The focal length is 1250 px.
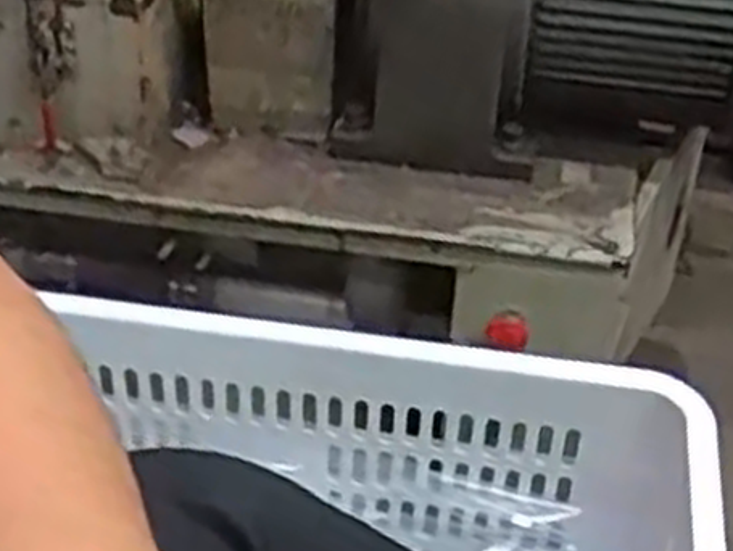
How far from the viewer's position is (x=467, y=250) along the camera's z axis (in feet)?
3.731

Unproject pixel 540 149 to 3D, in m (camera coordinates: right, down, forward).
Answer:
(0.175, -0.127, 1.243)

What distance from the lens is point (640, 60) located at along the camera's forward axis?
1.141 m

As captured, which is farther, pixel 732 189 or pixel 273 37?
pixel 732 189

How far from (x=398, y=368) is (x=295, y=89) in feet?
1.740

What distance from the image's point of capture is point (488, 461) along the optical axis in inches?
30.63

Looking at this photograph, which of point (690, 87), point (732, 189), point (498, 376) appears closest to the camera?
point (498, 376)

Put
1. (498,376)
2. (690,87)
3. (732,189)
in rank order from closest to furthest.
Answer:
1. (498,376)
2. (690,87)
3. (732,189)

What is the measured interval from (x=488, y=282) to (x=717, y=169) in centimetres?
105.4

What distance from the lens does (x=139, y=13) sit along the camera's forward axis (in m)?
1.106

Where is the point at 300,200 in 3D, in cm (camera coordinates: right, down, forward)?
(-6.2, -7.1, 118.4)

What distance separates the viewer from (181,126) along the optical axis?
4.011 ft

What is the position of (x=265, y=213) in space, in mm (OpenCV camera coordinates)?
(-93, -57, 1144)

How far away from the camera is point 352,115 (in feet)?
3.966

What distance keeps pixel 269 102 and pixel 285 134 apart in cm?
3.9

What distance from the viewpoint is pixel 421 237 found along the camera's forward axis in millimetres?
1139

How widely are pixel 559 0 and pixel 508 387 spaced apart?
0.515 meters

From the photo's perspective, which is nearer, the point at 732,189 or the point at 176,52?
the point at 176,52

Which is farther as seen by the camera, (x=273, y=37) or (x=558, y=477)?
(x=273, y=37)

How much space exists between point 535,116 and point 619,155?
90mm

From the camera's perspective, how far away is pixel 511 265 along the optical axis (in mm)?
1133

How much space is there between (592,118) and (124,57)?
1.443 feet

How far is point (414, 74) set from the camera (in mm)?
1216
